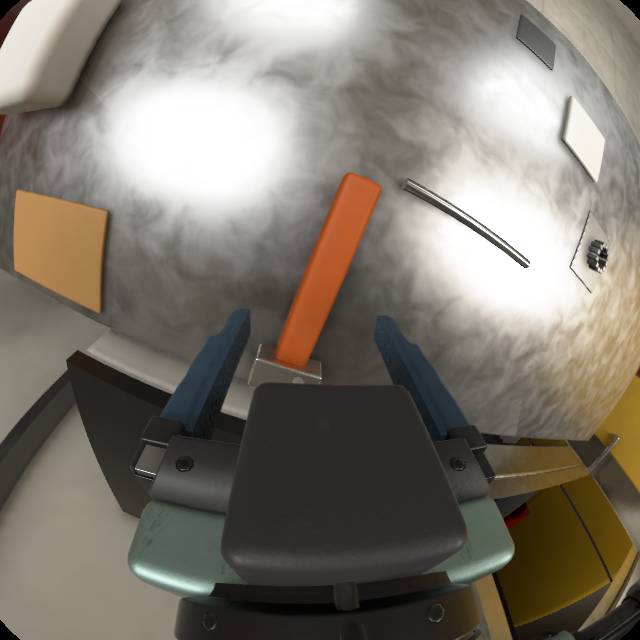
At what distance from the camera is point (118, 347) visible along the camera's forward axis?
33.2 centimetres

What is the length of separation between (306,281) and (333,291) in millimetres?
33

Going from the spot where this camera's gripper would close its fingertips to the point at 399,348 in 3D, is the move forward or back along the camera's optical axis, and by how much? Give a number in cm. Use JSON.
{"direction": "back", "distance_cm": 3.9}

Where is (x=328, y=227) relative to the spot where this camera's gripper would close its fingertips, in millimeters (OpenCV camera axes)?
(13, -101, 100)

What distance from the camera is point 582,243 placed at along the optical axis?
0.30 m

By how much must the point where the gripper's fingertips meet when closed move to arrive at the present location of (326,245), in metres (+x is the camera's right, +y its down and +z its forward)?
(0.011, -0.083, 0.107)

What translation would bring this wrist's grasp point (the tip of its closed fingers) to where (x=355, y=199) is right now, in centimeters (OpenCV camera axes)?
(4.1, -12.9, 8.7)

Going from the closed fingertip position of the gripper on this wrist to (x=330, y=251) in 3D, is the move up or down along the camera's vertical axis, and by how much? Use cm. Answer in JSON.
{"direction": "up", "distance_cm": 7.7}

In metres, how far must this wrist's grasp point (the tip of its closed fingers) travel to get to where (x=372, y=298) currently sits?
0.20

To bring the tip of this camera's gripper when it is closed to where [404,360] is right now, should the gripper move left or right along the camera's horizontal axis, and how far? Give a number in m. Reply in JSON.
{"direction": "right", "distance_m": 0.044}

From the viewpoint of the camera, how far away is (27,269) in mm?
277

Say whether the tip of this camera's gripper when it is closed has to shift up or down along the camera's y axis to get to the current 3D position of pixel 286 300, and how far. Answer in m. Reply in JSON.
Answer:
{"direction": "up", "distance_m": 0.028}

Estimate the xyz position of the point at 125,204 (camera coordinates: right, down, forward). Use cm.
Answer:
(-26.9, -16.0, 27.2)

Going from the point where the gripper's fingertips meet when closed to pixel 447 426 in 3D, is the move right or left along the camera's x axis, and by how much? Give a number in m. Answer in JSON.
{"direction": "right", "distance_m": 0.048}

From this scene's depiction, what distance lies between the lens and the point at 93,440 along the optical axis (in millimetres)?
328

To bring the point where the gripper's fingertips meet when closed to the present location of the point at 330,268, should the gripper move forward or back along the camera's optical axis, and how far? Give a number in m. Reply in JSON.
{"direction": "forward", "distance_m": 0.118}

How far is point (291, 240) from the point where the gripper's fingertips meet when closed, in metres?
0.18

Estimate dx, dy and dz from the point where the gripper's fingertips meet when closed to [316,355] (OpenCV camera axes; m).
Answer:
(-0.001, 0.049, 0.212)

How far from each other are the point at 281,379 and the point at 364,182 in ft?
0.83

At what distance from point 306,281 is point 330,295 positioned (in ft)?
0.10
